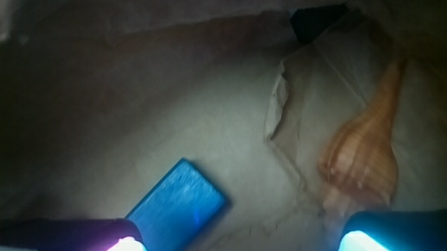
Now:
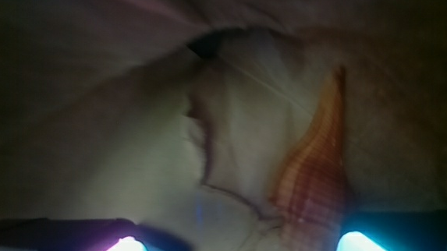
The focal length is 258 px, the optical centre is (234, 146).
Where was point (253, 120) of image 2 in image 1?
[325, 106]
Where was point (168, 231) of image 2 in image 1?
[216, 175]
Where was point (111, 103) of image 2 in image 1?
[209, 49]
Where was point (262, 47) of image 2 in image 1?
[356, 47]
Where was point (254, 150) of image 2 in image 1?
[318, 132]
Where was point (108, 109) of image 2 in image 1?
[204, 53]
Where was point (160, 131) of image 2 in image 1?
[239, 88]
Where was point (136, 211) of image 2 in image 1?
[193, 149]
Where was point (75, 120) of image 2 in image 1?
[176, 50]
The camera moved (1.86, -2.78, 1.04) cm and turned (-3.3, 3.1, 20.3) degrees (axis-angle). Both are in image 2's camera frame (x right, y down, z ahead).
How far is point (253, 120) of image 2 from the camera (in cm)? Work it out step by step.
Match in image 1: (325, 106)
Lens distortion: small
Without the rotation = (325, 106) rotated by (3.3, -3.1, -20.3) degrees = (289, 65)
Parallax in y = 65 - 120 = -55 px
Pixels from centre = 65 - 146 = -81 px
Depth = (focal length · move down - pixels from centre · move ahead) / parallax = (258 · (-2.78) - (-81) · 1.04) / (-55) = (-717.24 - (-84.24)) / (-55) = -633 / (-55) = 11.5 cm
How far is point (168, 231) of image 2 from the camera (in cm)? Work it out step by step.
Match in image 1: (216, 175)
Lens distortion: small
Without the rotation = (216, 175) rotated by (3.3, -3.1, -20.3) degrees = (211, 167)
Parallax in y = 167 - 231 = -64 px
Pixels from centre = 167 - 146 = 21 px
Depth = (focal length · move down - pixels from centre · move ahead) / parallax = (258 · (-2.78) - 21 · 1.04) / (-64) = (-717.24 - 21.84) / (-64) = -739.08 / (-64) = 11.5 cm
